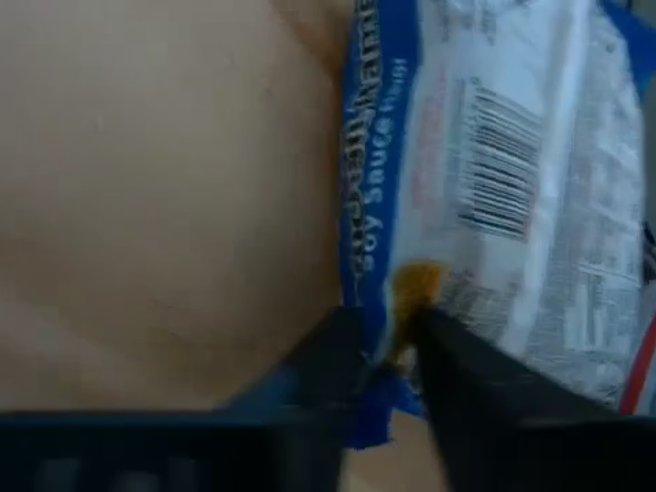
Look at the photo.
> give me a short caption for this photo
gripper close to a blue and white packet
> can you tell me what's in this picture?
a blurry close-up of a blue and white plastic packet with a barcode and the words "soy sauce" on it, against a plain tan surface, with dark gripper parts along the bottom.
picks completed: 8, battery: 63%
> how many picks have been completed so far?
8 picks have been completed.
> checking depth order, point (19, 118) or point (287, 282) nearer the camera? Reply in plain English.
It's point (19, 118).
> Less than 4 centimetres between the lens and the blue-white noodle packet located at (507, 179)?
no
